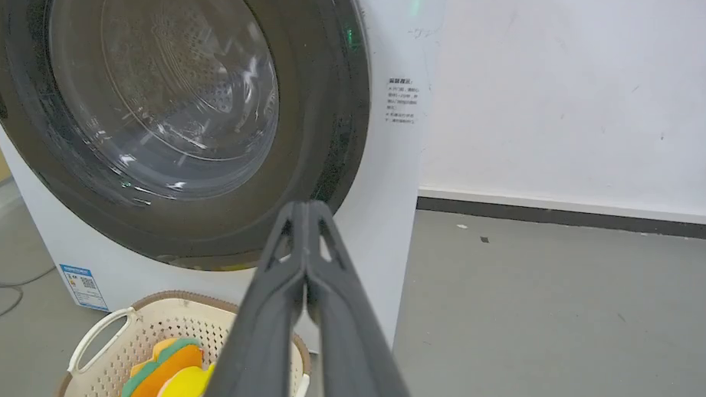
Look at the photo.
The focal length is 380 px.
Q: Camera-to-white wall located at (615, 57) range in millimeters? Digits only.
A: 821
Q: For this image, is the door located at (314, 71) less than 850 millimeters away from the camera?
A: Yes.
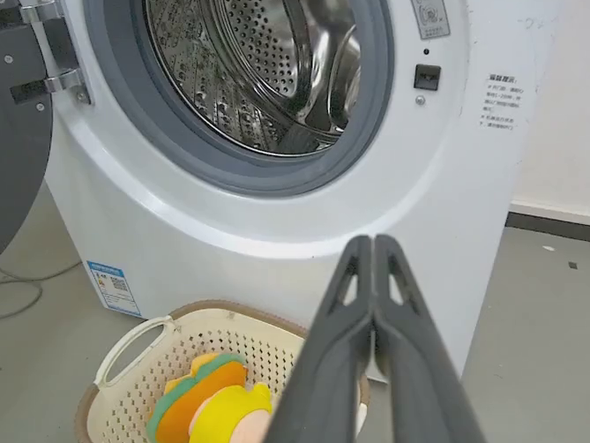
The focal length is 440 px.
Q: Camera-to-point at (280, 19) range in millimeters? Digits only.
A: 792
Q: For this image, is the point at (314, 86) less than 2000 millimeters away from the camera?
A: Yes.
